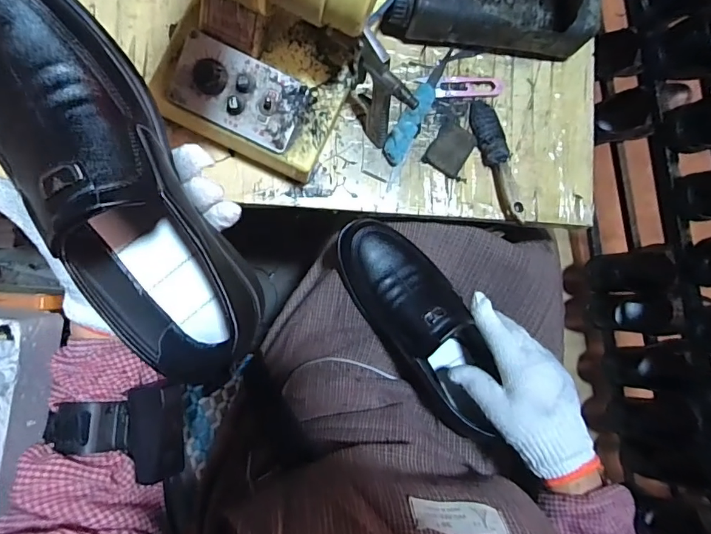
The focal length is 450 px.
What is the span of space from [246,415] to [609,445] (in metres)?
0.886

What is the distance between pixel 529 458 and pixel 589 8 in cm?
46.3

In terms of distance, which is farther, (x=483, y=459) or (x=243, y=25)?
(x=483, y=459)

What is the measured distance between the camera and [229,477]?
435mm

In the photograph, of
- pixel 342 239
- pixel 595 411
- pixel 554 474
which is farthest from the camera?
pixel 595 411

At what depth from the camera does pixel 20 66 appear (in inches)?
9.37

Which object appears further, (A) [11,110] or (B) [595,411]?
(B) [595,411]

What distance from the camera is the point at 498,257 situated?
53.9cm

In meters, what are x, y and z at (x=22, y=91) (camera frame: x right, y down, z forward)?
(-0.178, -0.094, 0.239)

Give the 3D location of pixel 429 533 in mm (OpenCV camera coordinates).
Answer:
(45, 164, 271)

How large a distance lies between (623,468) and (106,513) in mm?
1007

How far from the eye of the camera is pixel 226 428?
0.469 m

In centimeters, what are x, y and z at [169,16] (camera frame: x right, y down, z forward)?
(-19.6, -26.4, 47.2)

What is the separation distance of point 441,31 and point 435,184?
162 millimetres

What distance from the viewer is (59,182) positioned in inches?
8.71

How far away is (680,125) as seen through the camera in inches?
27.18

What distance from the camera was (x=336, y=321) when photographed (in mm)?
498

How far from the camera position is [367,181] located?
49.5cm

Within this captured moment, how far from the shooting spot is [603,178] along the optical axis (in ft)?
3.249

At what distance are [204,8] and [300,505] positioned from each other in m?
0.402

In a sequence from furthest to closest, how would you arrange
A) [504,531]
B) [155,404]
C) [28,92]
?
[155,404] → [504,531] → [28,92]

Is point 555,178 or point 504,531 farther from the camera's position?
point 555,178

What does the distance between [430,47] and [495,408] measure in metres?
0.402
